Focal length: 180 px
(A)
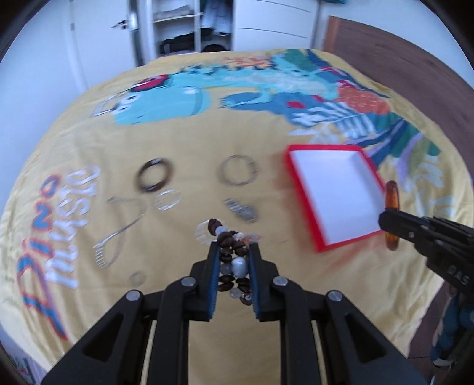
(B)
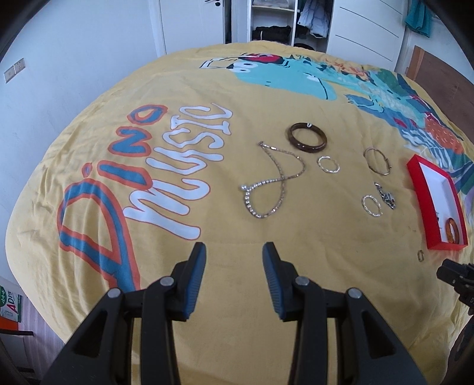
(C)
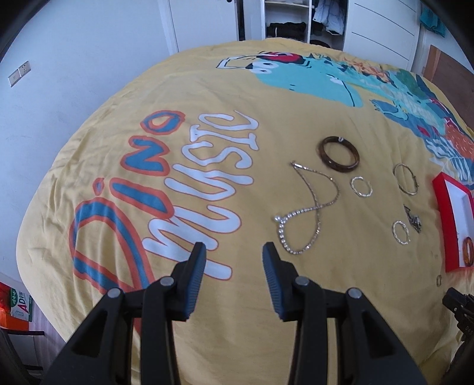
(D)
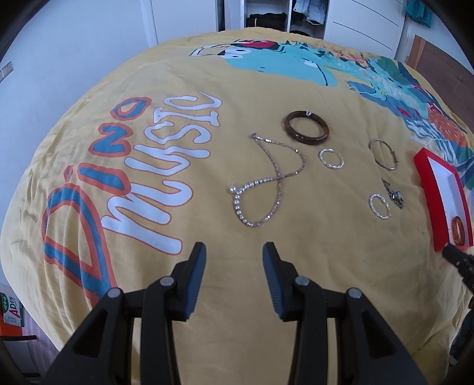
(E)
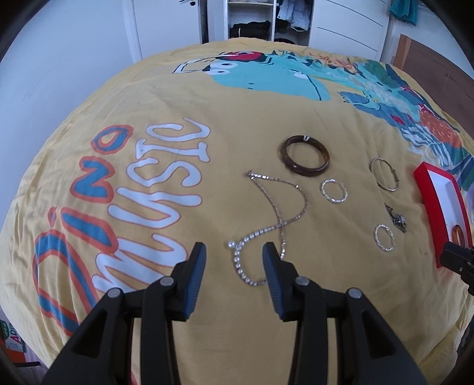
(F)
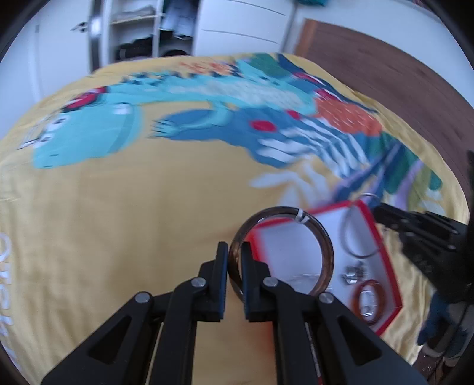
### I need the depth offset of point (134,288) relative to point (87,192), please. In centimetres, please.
-4.6

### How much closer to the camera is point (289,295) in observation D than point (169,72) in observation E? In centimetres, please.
39.1

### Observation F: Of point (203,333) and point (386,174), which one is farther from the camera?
point (386,174)

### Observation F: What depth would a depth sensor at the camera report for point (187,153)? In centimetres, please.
28.7

